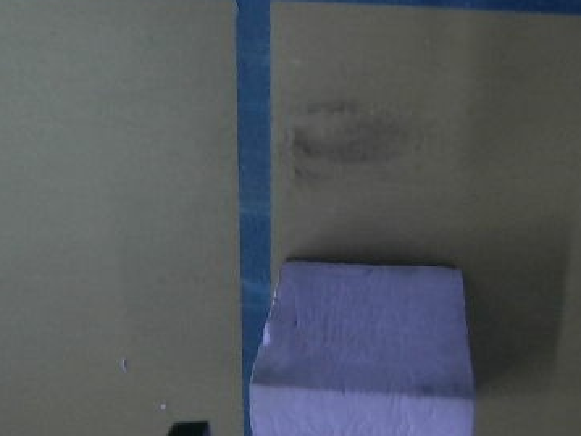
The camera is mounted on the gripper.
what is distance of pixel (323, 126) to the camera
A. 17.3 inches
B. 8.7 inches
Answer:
B.
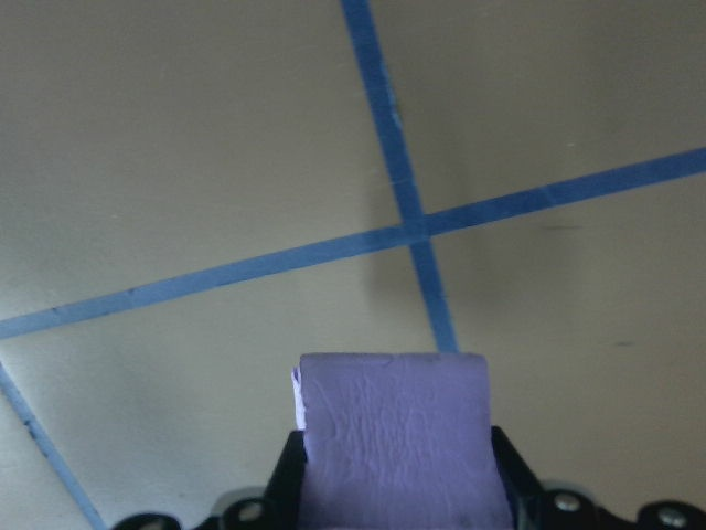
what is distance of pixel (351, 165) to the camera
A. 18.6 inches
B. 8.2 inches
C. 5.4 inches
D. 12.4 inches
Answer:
B.
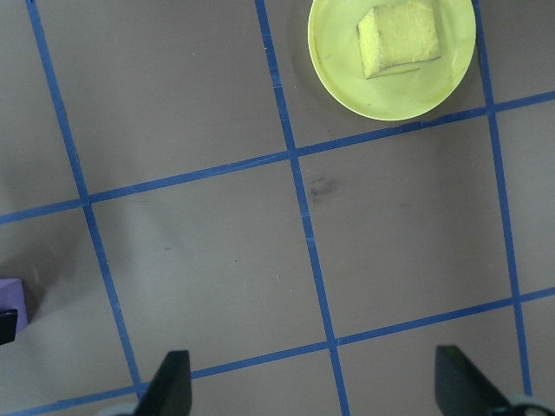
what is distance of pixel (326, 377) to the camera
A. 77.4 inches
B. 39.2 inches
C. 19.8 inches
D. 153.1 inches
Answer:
C.
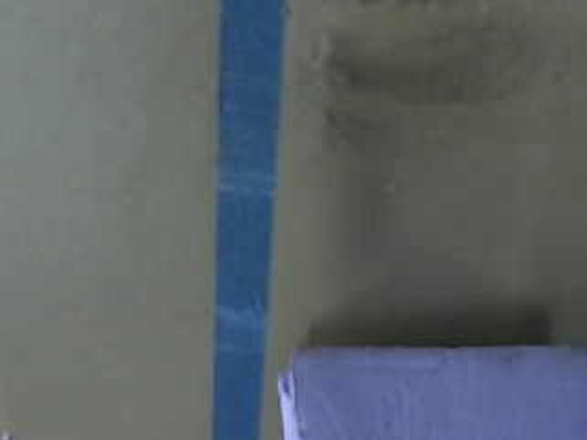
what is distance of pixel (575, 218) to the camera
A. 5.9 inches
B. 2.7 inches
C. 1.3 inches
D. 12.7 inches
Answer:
A.
